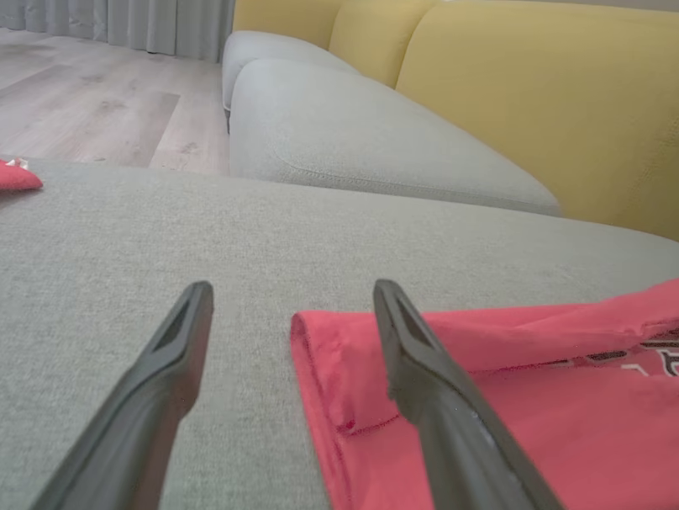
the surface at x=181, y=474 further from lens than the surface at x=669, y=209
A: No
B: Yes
A

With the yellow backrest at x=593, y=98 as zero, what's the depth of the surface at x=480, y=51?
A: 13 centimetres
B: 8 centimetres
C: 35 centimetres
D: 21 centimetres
C

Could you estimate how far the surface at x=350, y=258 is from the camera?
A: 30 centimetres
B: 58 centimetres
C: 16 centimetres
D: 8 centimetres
A

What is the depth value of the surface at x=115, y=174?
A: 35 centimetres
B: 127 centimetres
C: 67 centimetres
A

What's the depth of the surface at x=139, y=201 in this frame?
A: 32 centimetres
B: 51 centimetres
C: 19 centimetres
A

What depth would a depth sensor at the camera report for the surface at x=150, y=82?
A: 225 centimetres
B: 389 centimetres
A

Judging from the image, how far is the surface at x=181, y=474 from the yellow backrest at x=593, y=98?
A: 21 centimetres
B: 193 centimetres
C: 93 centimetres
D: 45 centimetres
C

